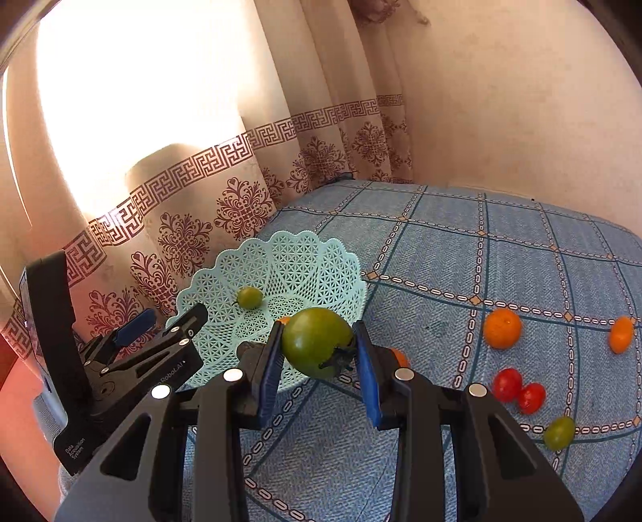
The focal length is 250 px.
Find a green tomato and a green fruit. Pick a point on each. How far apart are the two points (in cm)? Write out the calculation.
Green tomato: at (248, 298), depth: about 28.9 cm
Green fruit: at (313, 332), depth: about 10.0 cm
Difference across the image: about 8.3 cm
Depth difference = 28.9 - 10.0 = 18.9 cm
Total distance = sqrt(difference across the image^2 + depth difference^2) = sqrt(8.3^2 + 18.9^2) = 20.6 cm
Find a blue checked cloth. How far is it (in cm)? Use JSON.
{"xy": [449, 256], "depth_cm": 28.7}
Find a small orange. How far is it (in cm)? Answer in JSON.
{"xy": [502, 325], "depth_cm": 17.0}
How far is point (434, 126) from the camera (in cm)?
84.2
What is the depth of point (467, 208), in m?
0.364
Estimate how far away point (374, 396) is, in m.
0.069
